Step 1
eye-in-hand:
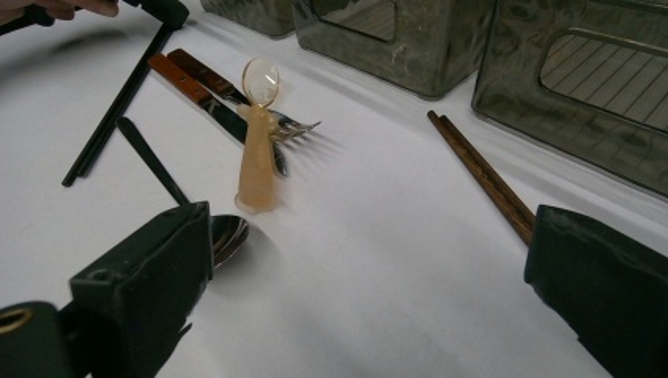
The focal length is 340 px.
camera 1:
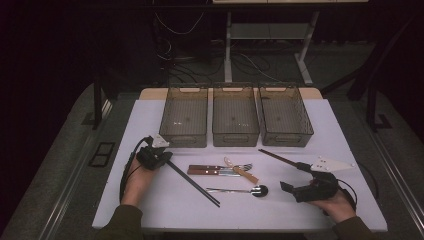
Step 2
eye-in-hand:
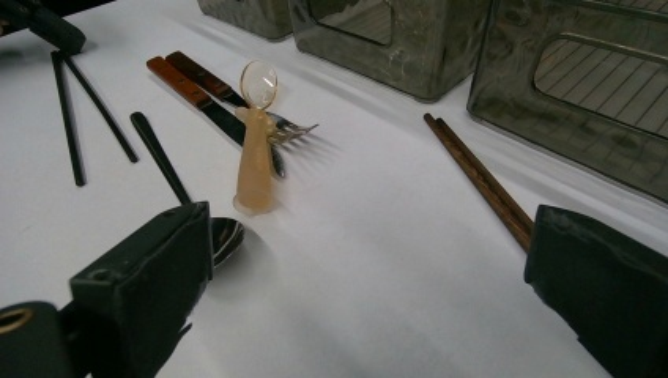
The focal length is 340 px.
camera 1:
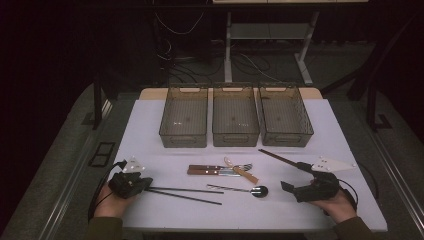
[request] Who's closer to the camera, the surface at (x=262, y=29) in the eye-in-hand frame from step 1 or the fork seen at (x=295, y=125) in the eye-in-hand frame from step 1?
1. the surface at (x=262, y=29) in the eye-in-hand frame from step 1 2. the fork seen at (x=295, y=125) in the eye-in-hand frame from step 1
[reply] 2
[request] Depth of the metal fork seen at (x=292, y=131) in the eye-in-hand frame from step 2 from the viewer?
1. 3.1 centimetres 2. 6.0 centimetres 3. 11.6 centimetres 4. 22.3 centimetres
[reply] 4
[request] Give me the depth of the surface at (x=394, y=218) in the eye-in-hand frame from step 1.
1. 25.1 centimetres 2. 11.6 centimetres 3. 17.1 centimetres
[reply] 3
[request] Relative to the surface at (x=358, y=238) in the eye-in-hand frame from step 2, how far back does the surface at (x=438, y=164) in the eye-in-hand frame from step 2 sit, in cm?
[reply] 2.6 centimetres
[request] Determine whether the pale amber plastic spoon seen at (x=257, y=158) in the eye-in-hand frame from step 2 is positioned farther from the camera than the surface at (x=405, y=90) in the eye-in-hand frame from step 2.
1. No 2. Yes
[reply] 1
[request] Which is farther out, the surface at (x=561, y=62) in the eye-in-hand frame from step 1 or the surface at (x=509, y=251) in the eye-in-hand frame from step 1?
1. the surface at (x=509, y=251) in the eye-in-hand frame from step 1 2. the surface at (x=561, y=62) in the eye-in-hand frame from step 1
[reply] 2
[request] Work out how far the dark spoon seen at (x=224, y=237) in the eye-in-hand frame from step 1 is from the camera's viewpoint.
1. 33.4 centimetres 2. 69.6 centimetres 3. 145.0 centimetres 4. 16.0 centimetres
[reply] 4
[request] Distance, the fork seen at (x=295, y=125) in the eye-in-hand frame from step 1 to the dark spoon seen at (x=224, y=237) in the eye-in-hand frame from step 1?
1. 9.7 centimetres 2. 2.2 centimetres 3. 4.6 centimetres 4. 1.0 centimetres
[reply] 1
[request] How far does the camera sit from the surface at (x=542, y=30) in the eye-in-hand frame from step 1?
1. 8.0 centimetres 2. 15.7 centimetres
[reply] 2
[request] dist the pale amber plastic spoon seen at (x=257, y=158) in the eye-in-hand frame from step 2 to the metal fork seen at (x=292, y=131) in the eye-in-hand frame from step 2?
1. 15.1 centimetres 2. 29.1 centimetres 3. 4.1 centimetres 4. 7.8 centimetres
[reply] 3
